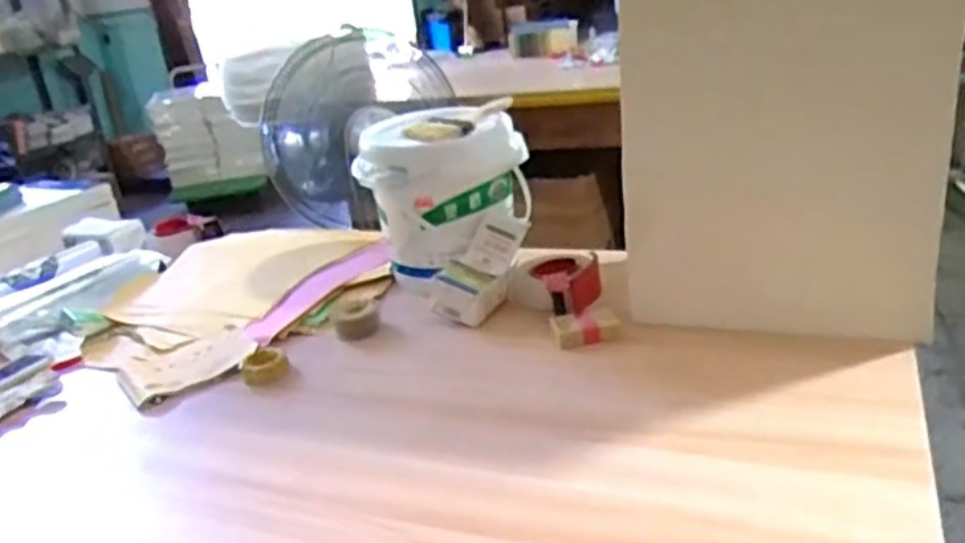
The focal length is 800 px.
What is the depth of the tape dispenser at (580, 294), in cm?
116.8
